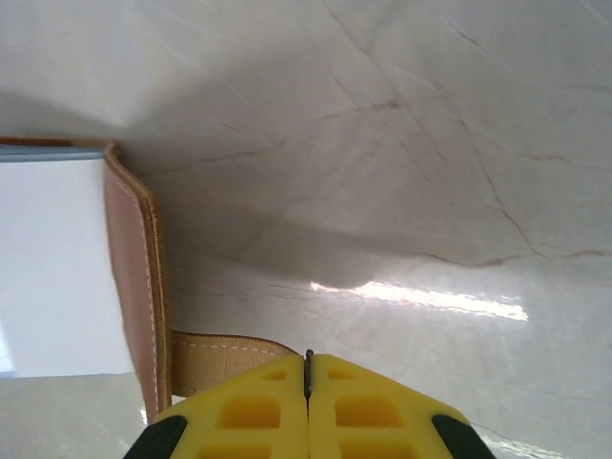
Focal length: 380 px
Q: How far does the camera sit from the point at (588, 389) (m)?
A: 0.114 meters, roughly.
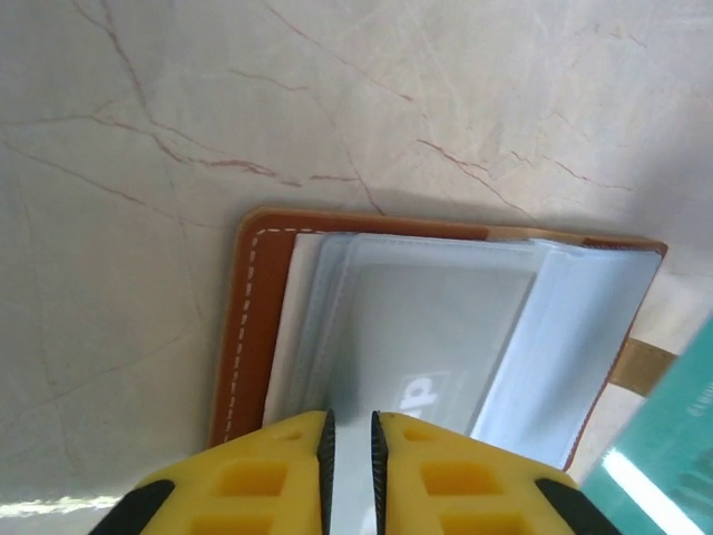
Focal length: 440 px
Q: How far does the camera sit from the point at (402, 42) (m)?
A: 0.076 meters, roughly.
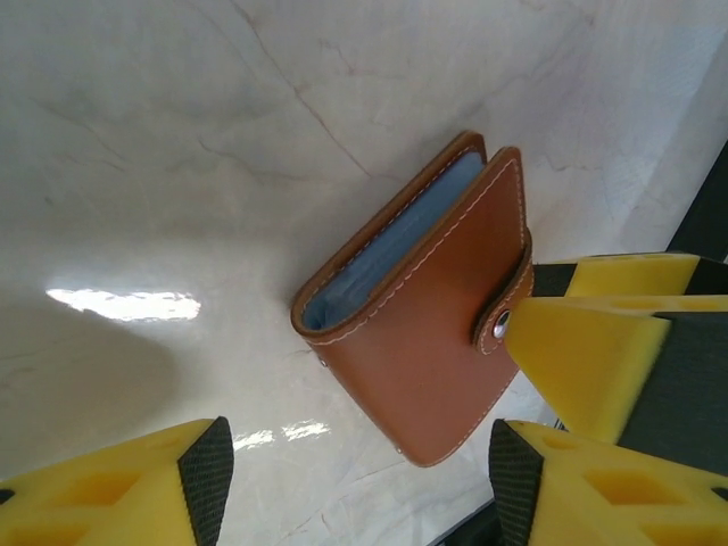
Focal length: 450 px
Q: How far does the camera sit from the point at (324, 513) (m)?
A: 0.169 meters, roughly.
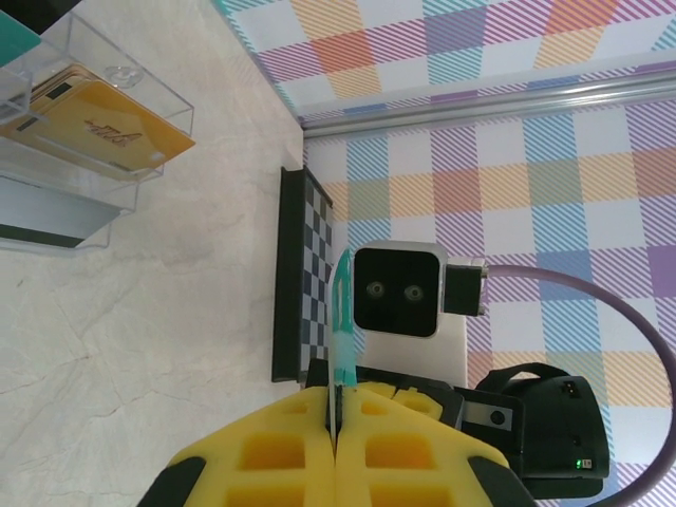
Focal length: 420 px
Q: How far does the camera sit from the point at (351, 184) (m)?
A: 0.876 meters, roughly.
